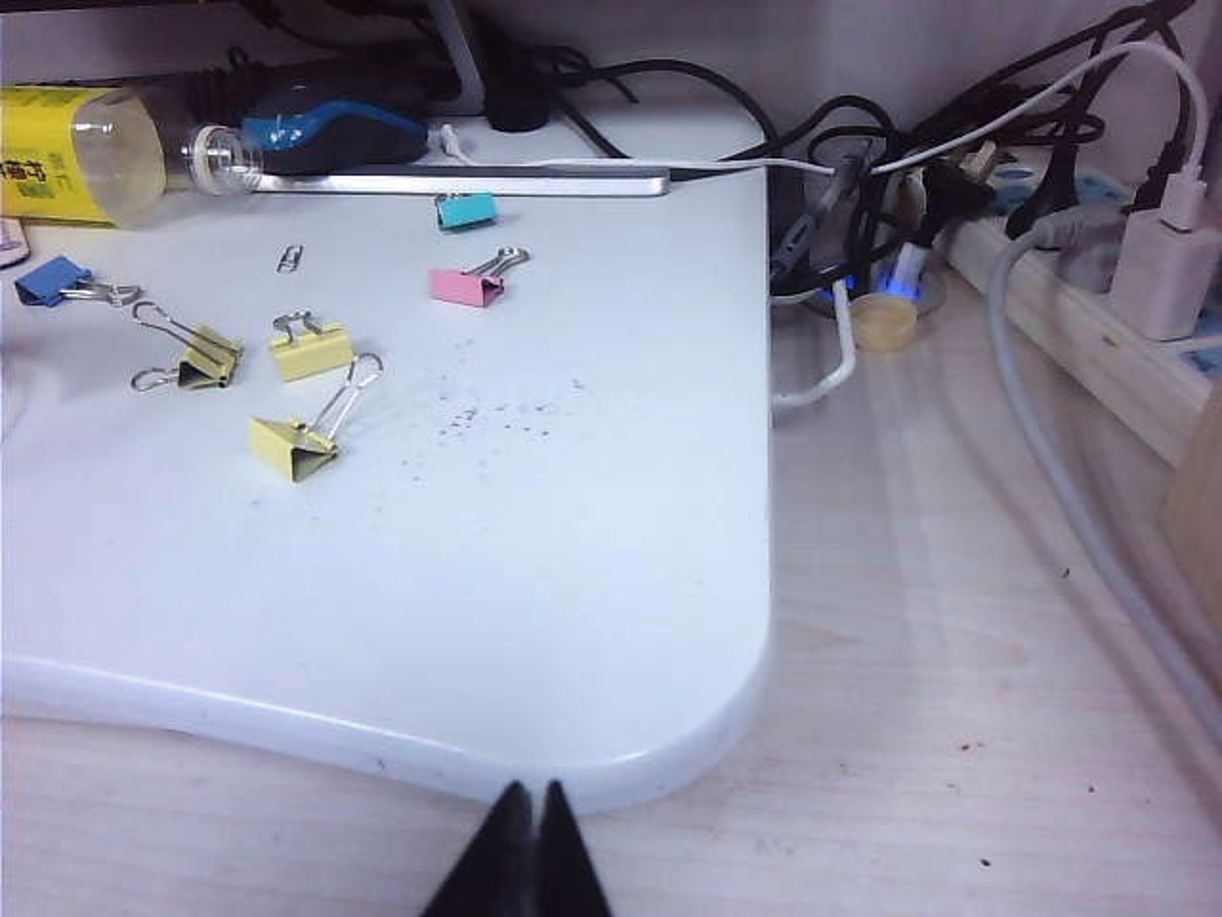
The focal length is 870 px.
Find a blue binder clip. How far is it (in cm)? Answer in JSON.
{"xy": [461, 211], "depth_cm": 40.0}
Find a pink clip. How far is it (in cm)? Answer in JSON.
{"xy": [472, 287], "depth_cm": 34.2}
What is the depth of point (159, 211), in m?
0.440
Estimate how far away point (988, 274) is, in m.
0.429
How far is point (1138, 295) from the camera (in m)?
0.341
